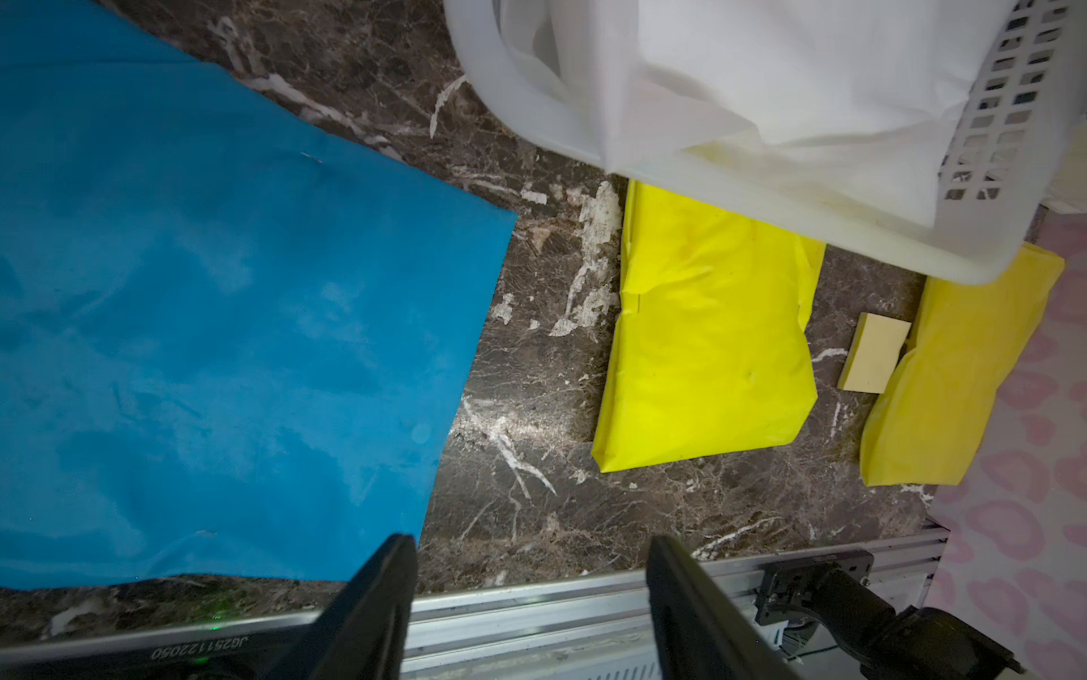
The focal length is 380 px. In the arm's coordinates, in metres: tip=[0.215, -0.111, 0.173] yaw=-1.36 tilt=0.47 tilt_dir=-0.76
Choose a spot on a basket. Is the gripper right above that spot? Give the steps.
Basket: at (968, 237)
Going straight down, the gripper lands at: (438, 382)
Offset right in the image ≈ 0.317 m
Offset up in the image ≈ 0.076 m
Image right, in the arm's axes = (cos(yaw), sin(yaw)) = (cos(-1.36), sin(-1.36)) = (0.209, -0.978)
Image up, in the arm's axes = (-sin(yaw), cos(yaw)) = (0.978, 0.209)
Move = offset right × image right + offset up × image up = 0.317 × (0.209, -0.978) + 0.076 × (0.978, 0.209) = (0.141, -0.294) m
Target = tip + move = (0.215, -0.111) + (0.141, -0.294) = (0.356, -0.405) m
Length of the move = √(0.141² + (-0.294)²) = 0.326 m
Lined up (within 0.02 m)? 0.326 ≥ 0.02, so no
